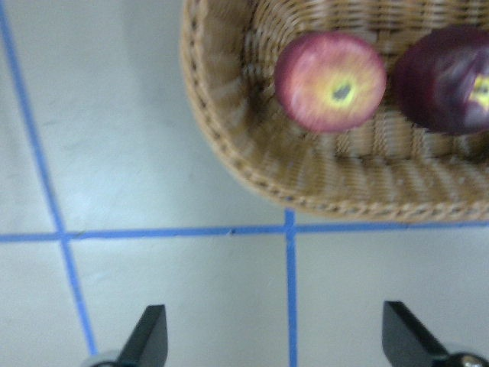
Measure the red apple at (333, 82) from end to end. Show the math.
Actual size ~ 7.5 cm
Edge pixels: (275, 82), (386, 82)
Apparent size = 386 - 275 = 111 px
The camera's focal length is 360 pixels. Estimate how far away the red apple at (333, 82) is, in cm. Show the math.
Distance from the camera = focal length * actual size / apparent size = 360 * 7.5 / 111 = 24.3 cm
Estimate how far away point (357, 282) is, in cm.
37.7
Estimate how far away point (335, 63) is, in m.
0.23
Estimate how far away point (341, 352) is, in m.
0.41
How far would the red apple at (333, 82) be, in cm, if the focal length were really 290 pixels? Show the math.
Distance from the camera = focal length * actual size / apparent size = 290 * 7.5 / 111 = 19.6 cm
